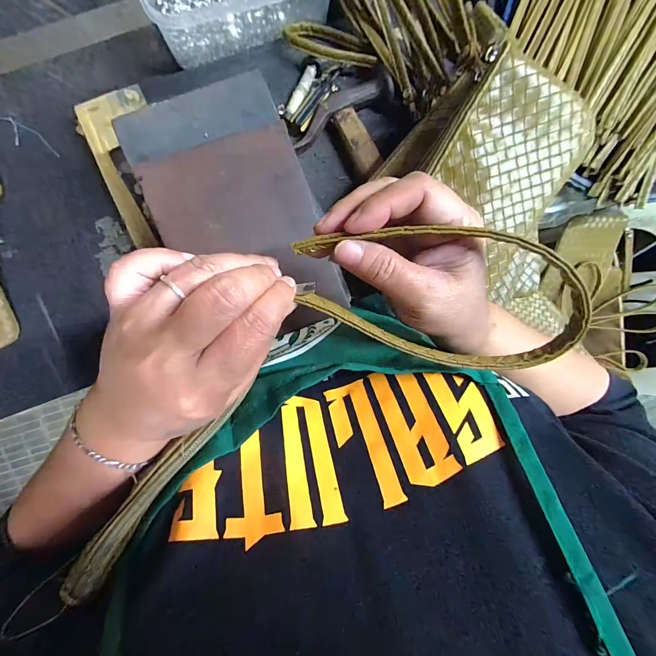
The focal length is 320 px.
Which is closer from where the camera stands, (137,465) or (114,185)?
(137,465)

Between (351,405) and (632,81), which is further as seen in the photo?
(632,81)

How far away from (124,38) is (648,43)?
22.75 inches

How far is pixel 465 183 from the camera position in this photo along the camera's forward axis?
0.265 metres

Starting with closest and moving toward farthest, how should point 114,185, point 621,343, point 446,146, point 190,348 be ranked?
point 190,348
point 446,146
point 114,185
point 621,343

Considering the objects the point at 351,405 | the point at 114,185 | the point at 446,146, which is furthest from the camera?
the point at 114,185

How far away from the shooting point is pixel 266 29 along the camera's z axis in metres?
0.366

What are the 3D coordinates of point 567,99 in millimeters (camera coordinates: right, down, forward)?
(185, -176, 248)

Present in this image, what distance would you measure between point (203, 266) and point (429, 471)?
15.3cm

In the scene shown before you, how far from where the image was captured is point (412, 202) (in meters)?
0.147

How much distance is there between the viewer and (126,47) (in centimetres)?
35.8

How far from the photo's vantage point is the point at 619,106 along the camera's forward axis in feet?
1.187

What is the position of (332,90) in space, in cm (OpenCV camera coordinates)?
(0.5, -26.8, 36.3)

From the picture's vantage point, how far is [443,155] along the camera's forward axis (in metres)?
0.261

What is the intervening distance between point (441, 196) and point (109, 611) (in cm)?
28.2

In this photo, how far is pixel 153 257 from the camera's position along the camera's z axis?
0.470ft

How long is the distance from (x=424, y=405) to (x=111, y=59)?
0.485 metres

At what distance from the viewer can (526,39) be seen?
1.211 feet

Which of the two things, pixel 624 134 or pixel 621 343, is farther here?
pixel 621 343

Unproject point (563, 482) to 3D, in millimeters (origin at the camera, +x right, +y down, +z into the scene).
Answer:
(124, 81, 169)

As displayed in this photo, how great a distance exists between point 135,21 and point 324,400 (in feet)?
1.526

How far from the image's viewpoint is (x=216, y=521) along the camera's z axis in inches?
6.39

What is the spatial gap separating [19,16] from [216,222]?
34.5cm
